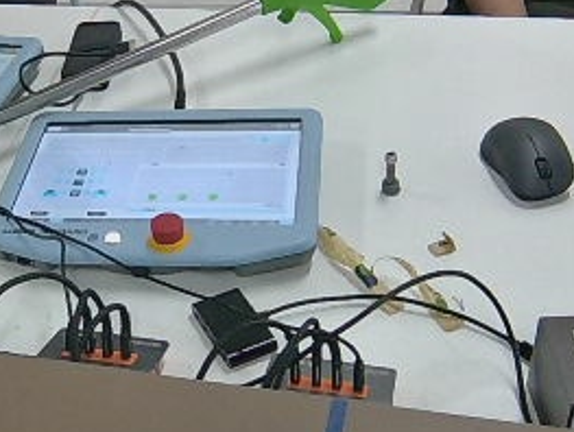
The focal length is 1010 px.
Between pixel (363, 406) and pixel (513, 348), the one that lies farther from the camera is pixel (513, 348).
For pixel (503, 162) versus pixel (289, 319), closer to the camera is pixel (289, 319).
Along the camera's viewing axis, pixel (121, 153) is 96.9 cm out.
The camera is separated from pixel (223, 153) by 96.2 cm.
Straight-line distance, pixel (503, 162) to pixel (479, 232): 8.6 cm.
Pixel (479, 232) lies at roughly 90.8 cm from the camera.
